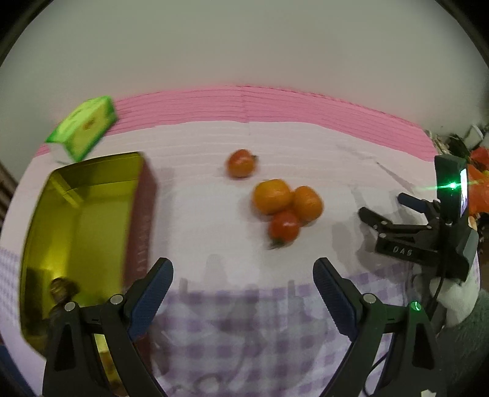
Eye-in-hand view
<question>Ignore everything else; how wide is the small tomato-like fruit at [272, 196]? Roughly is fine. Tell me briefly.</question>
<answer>Around 4 cm, I'd say.</answer>
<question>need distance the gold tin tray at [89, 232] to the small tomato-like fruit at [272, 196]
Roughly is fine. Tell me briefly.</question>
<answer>~21 cm</answer>
